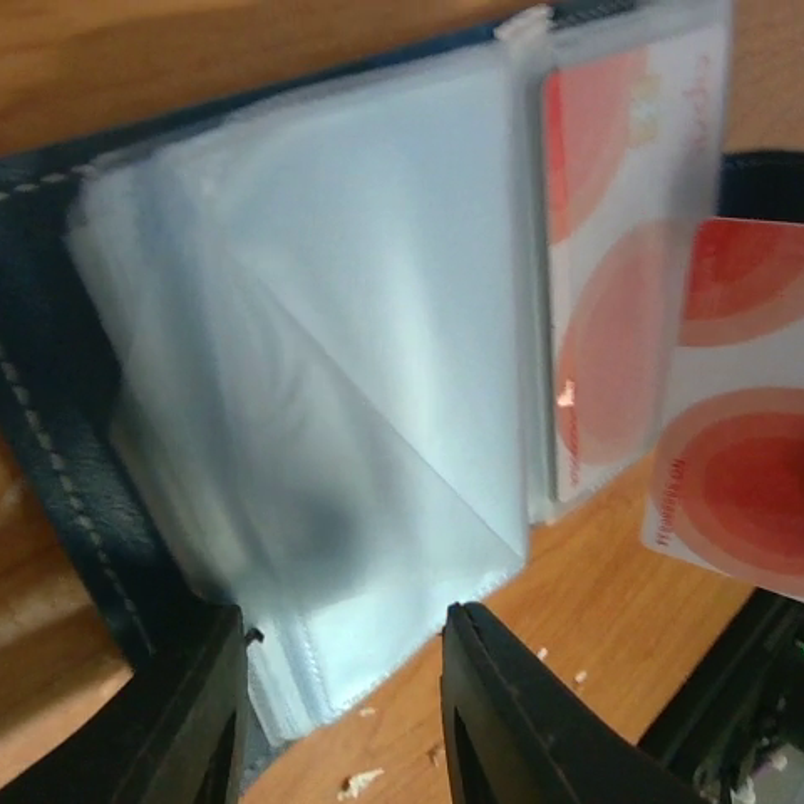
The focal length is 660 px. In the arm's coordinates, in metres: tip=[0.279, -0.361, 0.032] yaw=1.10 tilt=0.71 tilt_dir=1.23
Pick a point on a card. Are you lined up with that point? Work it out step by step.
Card: at (771, 376)
Where the gripper would land if lowered vertically: (316, 623)
Offset right in the image ≈ 0.095 m
Offset up in the image ≈ 0.025 m
Image right, in the arm's axes = (cos(yaw), sin(yaw)) = (cos(1.10), sin(1.10)) = (0.454, 0.891)
Image up, in the arm's axes = (-sin(yaw), cos(yaw)) = (-0.891, 0.454)
Move = offset right × image right + offset up × image up = 0.095 × (0.454, 0.891) + 0.025 × (-0.891, 0.454) = (0.021, 0.096) m
New position = tip + move = (0.279, -0.361) + (0.021, 0.096) = (0.300, -0.265) m
Length of the move = √(0.021² + 0.096²) = 0.098 m
Lined up (within 0.02 m)? 0.098 ≥ 0.02, so no
